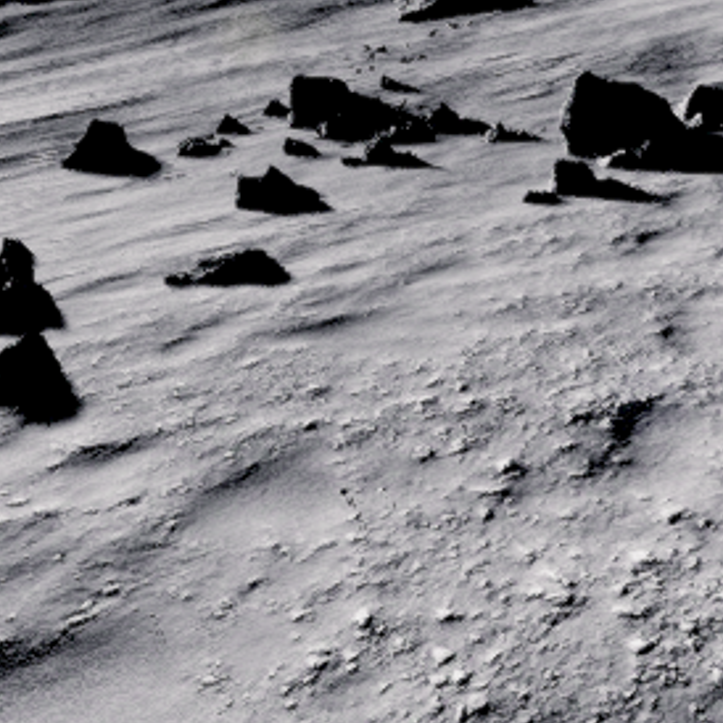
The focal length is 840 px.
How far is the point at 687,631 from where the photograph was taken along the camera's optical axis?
3424mm

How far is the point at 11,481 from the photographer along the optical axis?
5537 millimetres

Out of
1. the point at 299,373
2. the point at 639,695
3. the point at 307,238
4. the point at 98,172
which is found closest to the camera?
the point at 639,695

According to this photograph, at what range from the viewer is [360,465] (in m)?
5.03

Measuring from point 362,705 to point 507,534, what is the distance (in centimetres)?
114

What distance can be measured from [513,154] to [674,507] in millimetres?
10891

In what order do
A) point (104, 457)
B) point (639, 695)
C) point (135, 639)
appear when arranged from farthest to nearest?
point (104, 457) → point (135, 639) → point (639, 695)

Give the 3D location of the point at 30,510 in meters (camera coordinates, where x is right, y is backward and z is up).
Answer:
(-1.84, -5.15, -0.77)

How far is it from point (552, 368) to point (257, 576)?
2.61 meters

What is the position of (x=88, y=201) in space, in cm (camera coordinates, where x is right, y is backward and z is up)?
(-532, -1663, 323)

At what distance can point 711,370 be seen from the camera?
5.45 m

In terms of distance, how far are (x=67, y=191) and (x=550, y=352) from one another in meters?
14.9

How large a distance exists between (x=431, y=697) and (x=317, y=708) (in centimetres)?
42

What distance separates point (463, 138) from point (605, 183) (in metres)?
5.53

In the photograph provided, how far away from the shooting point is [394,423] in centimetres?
546

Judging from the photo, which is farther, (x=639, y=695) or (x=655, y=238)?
(x=655, y=238)

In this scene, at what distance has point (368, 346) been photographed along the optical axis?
6776 mm

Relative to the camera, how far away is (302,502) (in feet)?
15.6

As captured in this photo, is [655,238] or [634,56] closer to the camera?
[655,238]

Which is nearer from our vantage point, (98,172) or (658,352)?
(658,352)

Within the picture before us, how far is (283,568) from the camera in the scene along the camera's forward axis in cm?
424

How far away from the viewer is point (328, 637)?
12.3 ft

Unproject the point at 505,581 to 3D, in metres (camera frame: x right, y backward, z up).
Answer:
(0.63, -3.88, -0.91)
